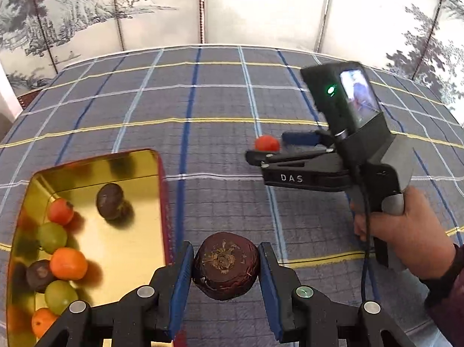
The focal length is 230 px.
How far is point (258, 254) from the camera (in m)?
0.111
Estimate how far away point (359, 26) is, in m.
0.679
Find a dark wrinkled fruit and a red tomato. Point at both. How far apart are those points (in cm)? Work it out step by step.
Dark wrinkled fruit: pixel (225, 268), depth ≈ 10.5 cm
Red tomato: pixel (265, 143), depth ≈ 29.0 cm
Gap in the image plane ≈ 10.9 cm
Depth gap = 29.0 - 10.5 = 18.5 cm
Total distance = √(gap in the image plane² + depth gap²) = √(10.9² + 18.5²) = 21.5 cm
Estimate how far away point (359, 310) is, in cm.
6.4
